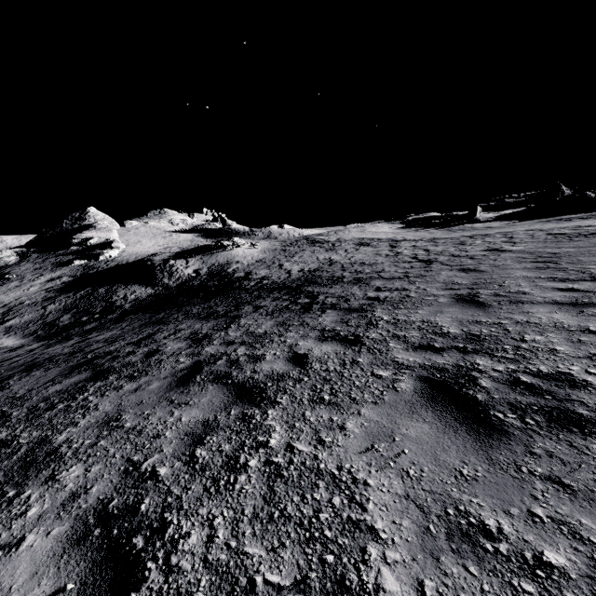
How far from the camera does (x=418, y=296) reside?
7652 millimetres

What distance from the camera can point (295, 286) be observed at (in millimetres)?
13859

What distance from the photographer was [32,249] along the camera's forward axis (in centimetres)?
5641

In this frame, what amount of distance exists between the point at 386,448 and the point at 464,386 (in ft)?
4.41

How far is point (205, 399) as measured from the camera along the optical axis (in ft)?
13.4

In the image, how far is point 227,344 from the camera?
660 centimetres

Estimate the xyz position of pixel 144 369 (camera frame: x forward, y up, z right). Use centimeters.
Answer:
(598, -143, -307)

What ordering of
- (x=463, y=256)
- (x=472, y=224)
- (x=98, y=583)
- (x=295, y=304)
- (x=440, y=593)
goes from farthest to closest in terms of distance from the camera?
(x=472, y=224)
(x=463, y=256)
(x=295, y=304)
(x=98, y=583)
(x=440, y=593)

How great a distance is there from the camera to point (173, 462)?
287 centimetres

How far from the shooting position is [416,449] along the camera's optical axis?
2484 mm

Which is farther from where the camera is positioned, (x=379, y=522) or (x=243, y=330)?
(x=243, y=330)

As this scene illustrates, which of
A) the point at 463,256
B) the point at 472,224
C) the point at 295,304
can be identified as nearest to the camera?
the point at 295,304

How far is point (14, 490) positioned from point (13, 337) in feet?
75.4

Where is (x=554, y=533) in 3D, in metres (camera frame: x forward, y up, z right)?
(1.68, -1.32, 1.45)

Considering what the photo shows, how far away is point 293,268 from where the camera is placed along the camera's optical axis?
71.7 ft

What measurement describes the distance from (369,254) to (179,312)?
13.8 meters

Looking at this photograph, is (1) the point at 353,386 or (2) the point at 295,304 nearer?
(1) the point at 353,386

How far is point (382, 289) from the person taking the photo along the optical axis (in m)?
9.34

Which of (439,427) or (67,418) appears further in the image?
(67,418)

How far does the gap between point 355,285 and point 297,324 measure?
4.46 m

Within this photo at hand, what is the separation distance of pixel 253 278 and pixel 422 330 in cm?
1668

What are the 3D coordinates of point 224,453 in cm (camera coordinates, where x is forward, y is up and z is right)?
(286, -150, -70)

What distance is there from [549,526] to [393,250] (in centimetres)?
2136
